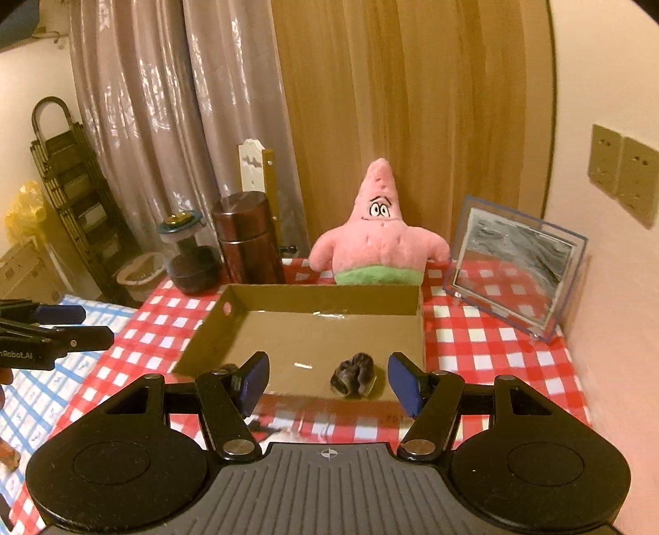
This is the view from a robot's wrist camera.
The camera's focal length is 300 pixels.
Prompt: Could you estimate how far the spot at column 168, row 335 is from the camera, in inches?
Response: 20.7 inches

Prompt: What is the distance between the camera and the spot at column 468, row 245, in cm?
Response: 47.1 centimetres

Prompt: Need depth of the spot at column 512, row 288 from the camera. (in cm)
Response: 42.8 centimetres

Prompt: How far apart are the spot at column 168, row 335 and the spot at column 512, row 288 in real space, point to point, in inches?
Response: 24.1 inches

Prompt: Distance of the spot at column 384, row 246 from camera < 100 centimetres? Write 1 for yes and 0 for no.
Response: 1

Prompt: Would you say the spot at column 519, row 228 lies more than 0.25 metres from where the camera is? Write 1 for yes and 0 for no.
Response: 1

